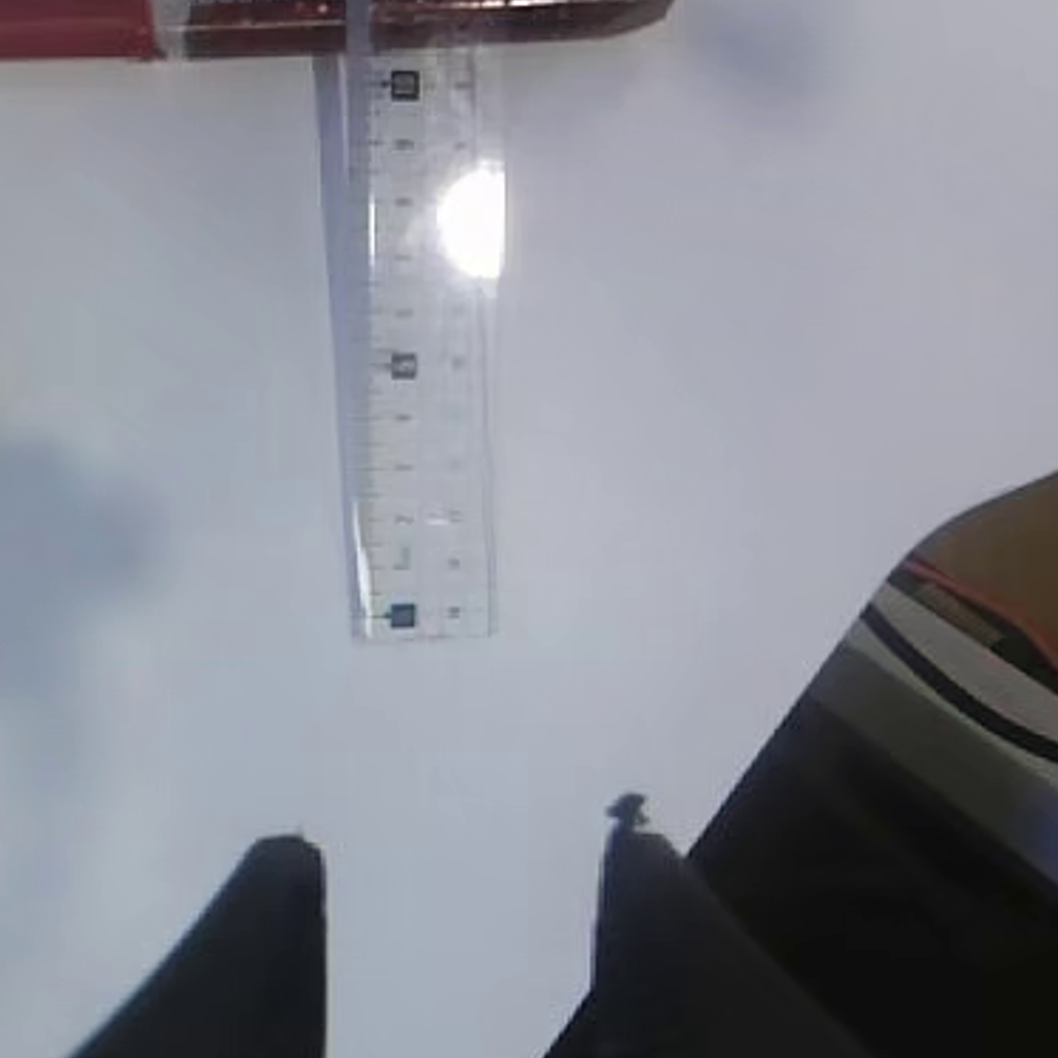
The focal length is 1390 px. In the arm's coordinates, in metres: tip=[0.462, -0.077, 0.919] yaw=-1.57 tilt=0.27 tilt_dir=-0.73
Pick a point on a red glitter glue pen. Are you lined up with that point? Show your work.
Red glitter glue pen: at (287, 12)
Going straight down, the gripper lands at: (307, 596)
Offset right in the image ~ -0.004 m
Offset up in the image ~ 0.105 m
Image right, in the arm's axes = (cos(yaw), sin(yaw)) = (cos(-1.57), sin(-1.57)) = (0.001, -1.000)
Image up, in the arm's axes = (-sin(yaw), cos(yaw)) = (1.000, 0.001)
Move = offset right * image right + offset up * image up = -0.004 * (0.001, -1.000) + 0.105 * (1.000, 0.001) = (0.105, 0.004) m
New position = tip + move = (0.462, -0.077) + (0.105, 0.004) = (0.567, -0.073) m
Length of the move = sqrt(0.105**2 + 0.004**2) = 0.105 m
Lined up (within 0.02 m)? 0.105 >= 0.02, so no
